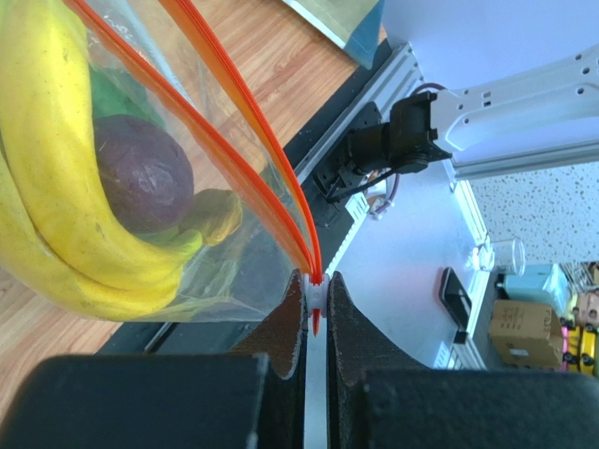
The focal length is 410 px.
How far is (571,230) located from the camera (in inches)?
92.68

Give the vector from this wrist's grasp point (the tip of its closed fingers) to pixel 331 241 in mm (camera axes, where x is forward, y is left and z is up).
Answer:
(396, -36, -3)

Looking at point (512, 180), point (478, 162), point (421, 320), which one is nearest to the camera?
point (421, 320)

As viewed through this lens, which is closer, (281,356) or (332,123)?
(281,356)

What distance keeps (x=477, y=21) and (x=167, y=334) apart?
0.691 meters

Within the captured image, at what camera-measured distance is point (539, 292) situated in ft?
10.372

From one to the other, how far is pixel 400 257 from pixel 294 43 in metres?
0.373

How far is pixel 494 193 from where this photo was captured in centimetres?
250.5

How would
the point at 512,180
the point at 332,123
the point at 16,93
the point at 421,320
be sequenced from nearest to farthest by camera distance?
the point at 16,93 < the point at 332,123 < the point at 421,320 < the point at 512,180

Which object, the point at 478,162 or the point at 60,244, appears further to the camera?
the point at 478,162

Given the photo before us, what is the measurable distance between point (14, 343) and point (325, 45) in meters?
0.499

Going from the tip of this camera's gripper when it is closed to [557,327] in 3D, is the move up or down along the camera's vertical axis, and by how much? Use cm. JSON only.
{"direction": "down", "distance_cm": 84.9}

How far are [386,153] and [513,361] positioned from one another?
360.7 cm

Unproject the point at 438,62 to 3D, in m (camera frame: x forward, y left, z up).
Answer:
(0.772, -0.271, 0.314)

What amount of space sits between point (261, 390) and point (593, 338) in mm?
4378

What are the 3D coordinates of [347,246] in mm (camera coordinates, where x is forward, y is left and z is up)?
(570, -68, -31)

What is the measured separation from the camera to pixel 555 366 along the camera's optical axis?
3.221 meters

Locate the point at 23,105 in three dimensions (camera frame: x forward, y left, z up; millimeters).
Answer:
(165, 109, 47)

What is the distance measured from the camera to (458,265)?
85.9 centimetres

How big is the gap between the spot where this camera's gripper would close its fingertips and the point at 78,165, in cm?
11.2

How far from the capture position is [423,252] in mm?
739

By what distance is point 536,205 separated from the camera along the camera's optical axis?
2.404 metres

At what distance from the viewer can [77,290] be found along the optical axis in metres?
0.187

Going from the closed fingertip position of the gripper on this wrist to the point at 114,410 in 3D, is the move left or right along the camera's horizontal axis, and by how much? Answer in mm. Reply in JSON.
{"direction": "left", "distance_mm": 22}

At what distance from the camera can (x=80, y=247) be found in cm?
18.2

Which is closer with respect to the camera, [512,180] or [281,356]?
[281,356]

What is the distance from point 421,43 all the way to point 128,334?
711 mm
